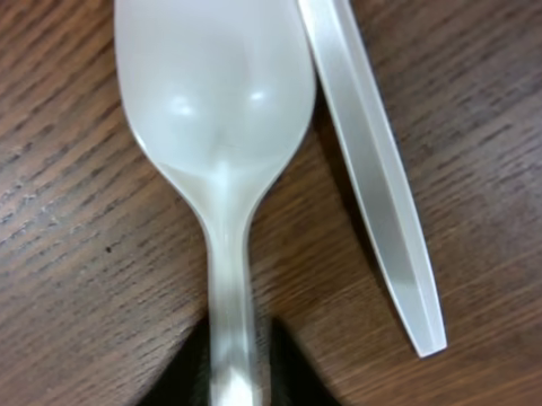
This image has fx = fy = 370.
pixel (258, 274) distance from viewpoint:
8.9 centimetres
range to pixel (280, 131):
7.2 centimetres
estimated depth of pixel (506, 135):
8.2 centimetres
